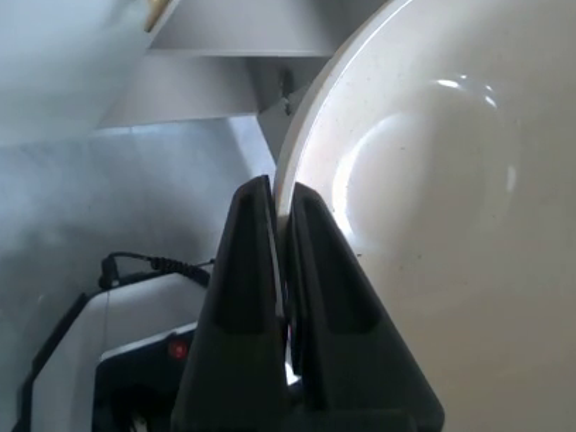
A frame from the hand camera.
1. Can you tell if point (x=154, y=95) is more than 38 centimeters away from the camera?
yes
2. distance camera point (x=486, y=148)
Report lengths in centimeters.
The depth is 17.4 centimeters.
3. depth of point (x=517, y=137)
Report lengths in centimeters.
Close to 17.3 centimeters.
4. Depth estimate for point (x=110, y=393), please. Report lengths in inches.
It's about 25.9 inches away.
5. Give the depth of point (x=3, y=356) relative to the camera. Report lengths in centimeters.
I'd estimate 76.3 centimeters.
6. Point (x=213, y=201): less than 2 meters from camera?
yes
